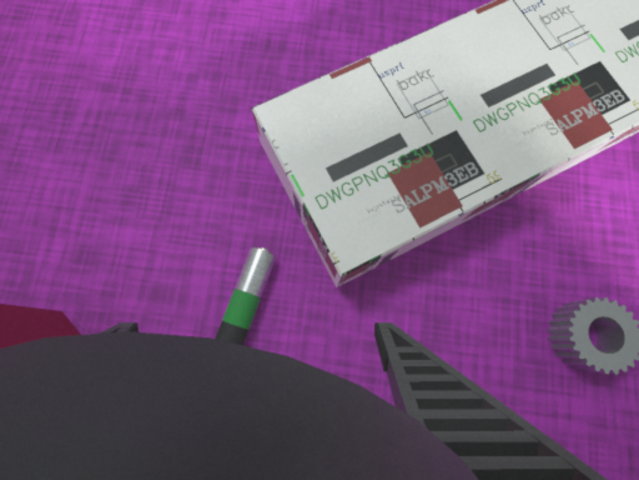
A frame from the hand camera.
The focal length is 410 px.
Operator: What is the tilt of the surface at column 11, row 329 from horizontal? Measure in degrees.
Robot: 90°
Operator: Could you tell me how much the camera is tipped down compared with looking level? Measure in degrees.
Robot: 76°
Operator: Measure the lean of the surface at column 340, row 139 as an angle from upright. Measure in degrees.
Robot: 90°
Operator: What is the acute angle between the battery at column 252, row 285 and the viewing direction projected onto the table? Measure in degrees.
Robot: 16°
